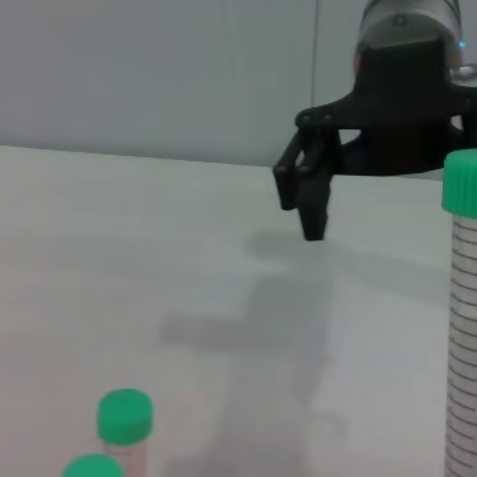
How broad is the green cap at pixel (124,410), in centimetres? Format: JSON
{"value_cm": 2}
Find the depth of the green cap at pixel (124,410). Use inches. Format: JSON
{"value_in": 12}
